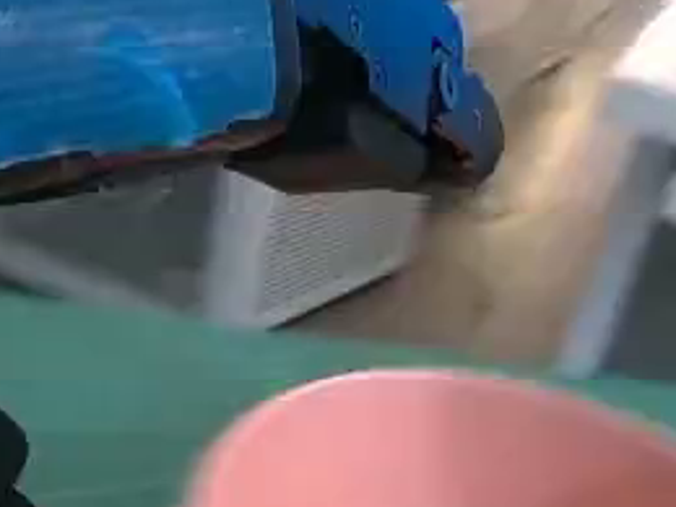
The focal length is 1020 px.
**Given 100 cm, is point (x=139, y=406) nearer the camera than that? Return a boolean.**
true

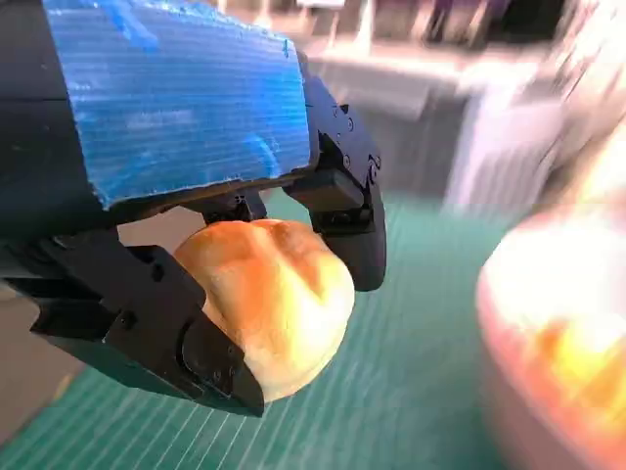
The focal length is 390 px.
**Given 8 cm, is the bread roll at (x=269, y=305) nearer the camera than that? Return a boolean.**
false

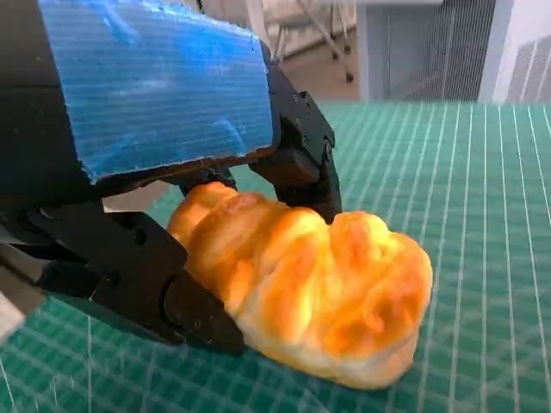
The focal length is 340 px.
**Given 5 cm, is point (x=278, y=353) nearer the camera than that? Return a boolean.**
false

